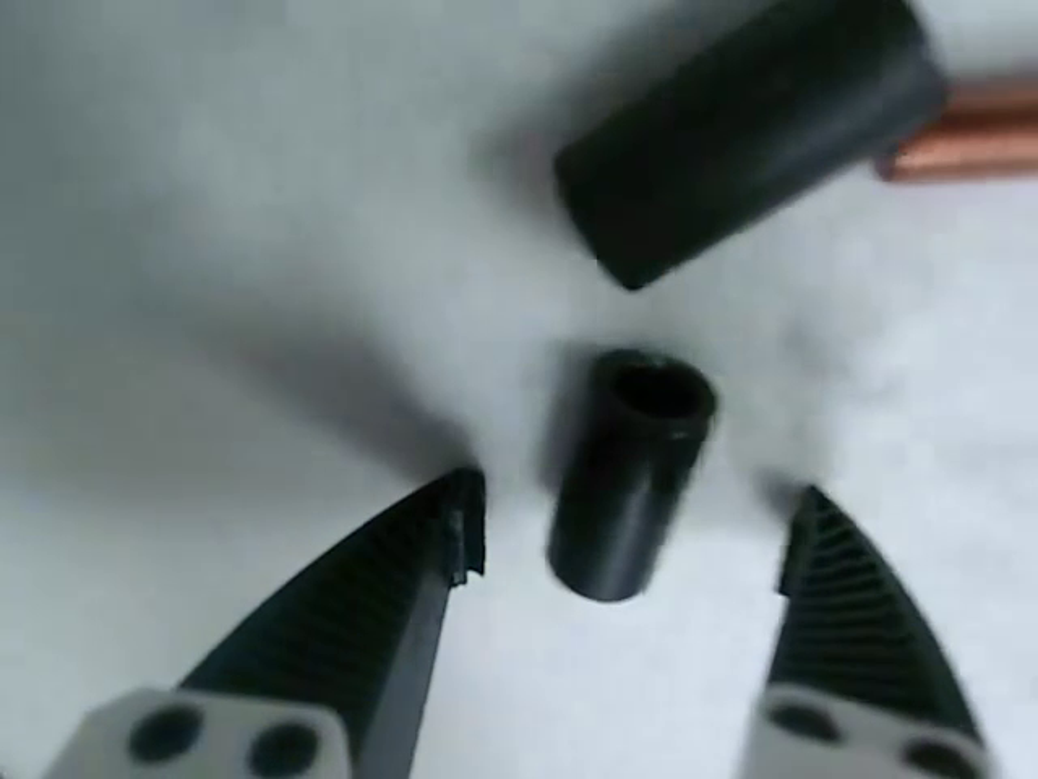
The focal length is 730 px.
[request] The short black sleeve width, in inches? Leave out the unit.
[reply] 0.6
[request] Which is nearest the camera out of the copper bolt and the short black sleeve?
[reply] copper bolt
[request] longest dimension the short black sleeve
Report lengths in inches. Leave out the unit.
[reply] 1.5
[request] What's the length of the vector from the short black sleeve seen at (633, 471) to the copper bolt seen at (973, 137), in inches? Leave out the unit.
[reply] 2.0
